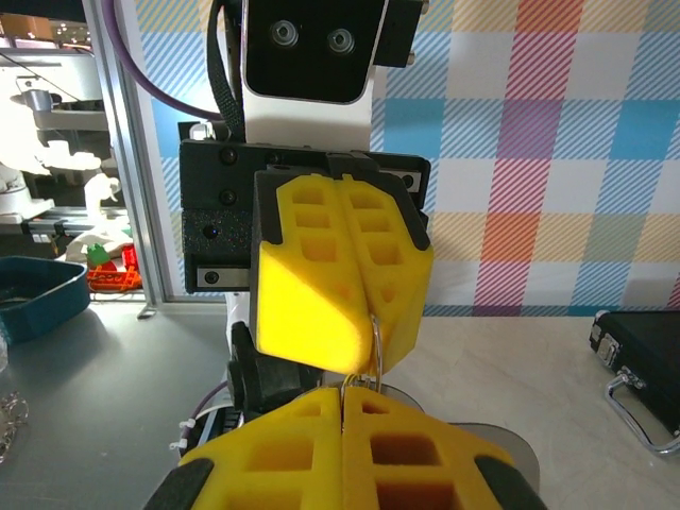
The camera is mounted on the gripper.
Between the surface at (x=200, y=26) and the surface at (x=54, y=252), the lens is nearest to the surface at (x=200, y=26).
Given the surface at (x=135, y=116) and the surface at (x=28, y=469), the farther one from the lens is the surface at (x=135, y=116).
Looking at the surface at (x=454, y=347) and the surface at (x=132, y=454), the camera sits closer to the surface at (x=132, y=454).
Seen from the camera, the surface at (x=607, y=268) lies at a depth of 721 millimetres.
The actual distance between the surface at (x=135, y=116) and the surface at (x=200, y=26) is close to 163 millimetres.
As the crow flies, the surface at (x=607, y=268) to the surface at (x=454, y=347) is 336 millimetres.
